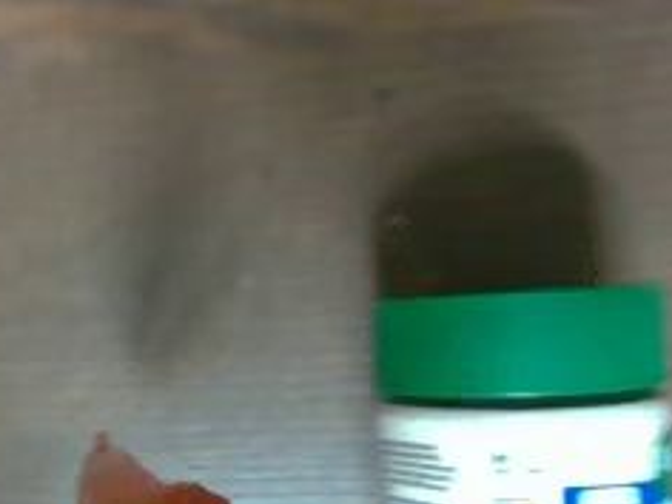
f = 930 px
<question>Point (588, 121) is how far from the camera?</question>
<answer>I'd estimate 272 millimetres.</answer>
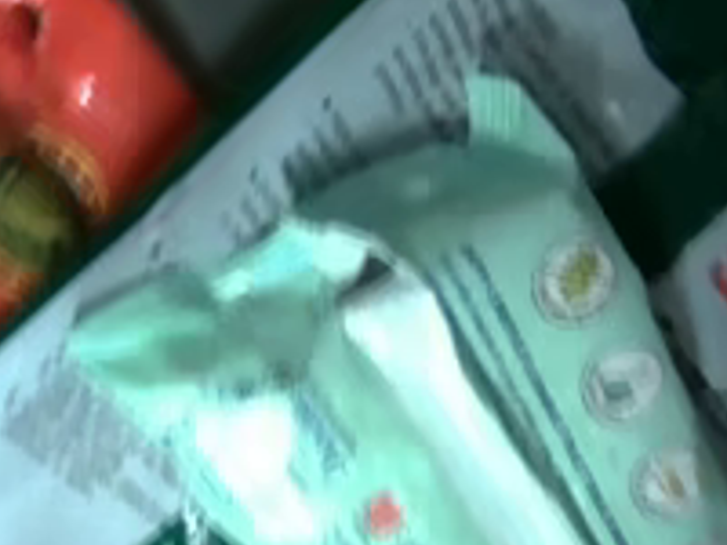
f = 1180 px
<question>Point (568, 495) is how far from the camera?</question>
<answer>I'd estimate 186 millimetres.</answer>
